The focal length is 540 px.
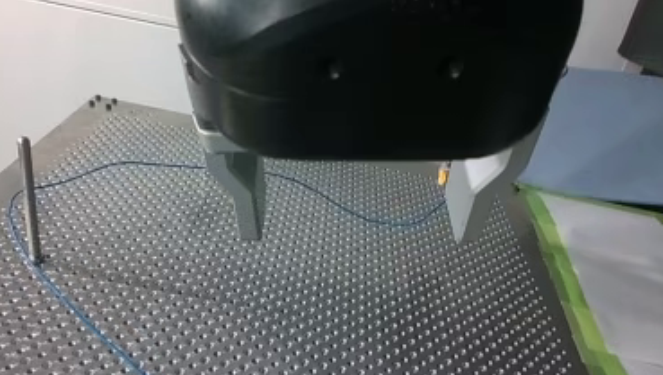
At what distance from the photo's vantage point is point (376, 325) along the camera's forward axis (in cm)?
63.9

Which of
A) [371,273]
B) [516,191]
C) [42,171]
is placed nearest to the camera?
[371,273]

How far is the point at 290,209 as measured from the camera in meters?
0.82

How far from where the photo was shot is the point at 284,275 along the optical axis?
2.251ft

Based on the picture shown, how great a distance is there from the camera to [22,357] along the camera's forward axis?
504 millimetres

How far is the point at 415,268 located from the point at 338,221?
138 millimetres

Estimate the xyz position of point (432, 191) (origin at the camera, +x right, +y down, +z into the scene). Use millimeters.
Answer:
(177, 6, 967)

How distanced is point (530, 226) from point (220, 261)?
1.751ft

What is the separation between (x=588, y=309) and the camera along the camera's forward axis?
75.4 cm

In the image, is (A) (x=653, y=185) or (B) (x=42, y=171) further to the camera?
(A) (x=653, y=185)

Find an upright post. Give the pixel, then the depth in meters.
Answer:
[27,198], 0.573 meters

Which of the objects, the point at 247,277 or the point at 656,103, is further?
the point at 656,103

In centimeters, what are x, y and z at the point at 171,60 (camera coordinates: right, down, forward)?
(-42.9, -34.2, 146.5)

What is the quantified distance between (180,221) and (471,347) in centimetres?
40.8

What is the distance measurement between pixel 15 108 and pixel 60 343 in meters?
1.28

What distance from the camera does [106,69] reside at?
4.885 feet

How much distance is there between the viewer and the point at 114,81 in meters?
1.51

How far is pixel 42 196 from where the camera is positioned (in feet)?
2.38
